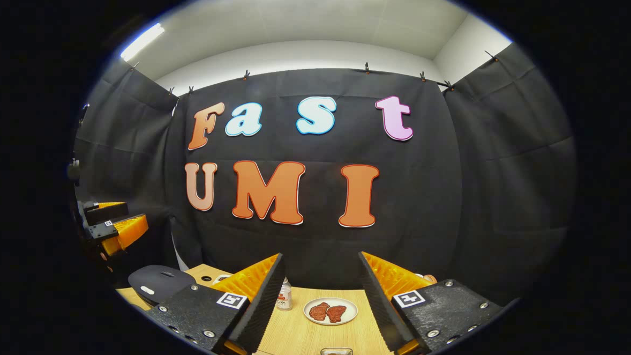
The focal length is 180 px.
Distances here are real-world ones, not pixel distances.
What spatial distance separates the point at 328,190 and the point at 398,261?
20.27 inches

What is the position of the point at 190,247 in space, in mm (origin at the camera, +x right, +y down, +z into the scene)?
(-730, 459, 724)

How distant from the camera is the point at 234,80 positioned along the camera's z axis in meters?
0.876

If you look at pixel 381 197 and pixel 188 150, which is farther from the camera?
pixel 188 150

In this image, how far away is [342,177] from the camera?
2.392 feet

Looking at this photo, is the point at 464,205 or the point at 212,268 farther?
the point at 212,268

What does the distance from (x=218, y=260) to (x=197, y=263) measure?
165mm

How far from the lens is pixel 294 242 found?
0.719 metres

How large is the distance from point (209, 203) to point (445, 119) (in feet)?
4.655

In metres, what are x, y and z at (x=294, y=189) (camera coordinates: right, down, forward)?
(-0.092, 0.057, 0.743)

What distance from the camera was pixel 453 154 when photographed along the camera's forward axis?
686 millimetres

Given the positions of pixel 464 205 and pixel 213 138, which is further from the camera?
pixel 213 138

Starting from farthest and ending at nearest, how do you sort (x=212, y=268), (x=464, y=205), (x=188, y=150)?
(x=188, y=150), (x=212, y=268), (x=464, y=205)

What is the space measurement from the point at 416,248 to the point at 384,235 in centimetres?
19.4

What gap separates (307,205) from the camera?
28.77 inches

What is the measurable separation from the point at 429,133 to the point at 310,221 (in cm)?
76.6

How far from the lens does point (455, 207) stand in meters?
0.641

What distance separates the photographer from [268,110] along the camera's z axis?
81.4 centimetres

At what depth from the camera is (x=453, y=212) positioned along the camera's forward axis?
0.639 m

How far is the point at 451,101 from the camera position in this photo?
0.712m

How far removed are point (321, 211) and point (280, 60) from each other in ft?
4.099

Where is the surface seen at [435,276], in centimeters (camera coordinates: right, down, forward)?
(63.1, 59.7, 59.4)

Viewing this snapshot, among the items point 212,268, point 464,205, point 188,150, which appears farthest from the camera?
point 188,150
